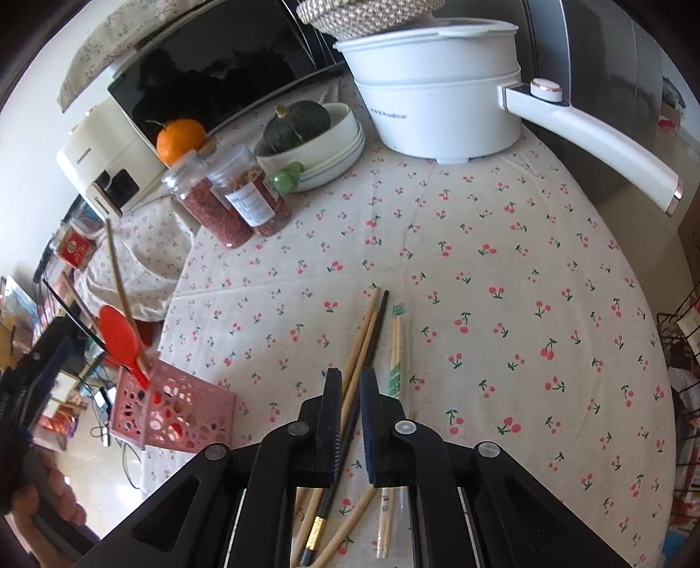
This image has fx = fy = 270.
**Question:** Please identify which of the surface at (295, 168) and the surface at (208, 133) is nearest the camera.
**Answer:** The nearer one is the surface at (295, 168).

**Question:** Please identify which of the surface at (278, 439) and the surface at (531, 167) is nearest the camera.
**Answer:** The nearer one is the surface at (278, 439).

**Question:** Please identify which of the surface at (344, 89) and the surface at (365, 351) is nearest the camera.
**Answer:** The nearer one is the surface at (365, 351).

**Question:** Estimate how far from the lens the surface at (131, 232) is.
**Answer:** I'd say 44.3 cm.

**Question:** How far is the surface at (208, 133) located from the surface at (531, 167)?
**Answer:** About 53.4 cm.

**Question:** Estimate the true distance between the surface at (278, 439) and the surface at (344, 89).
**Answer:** About 61.1 cm, straight-line.

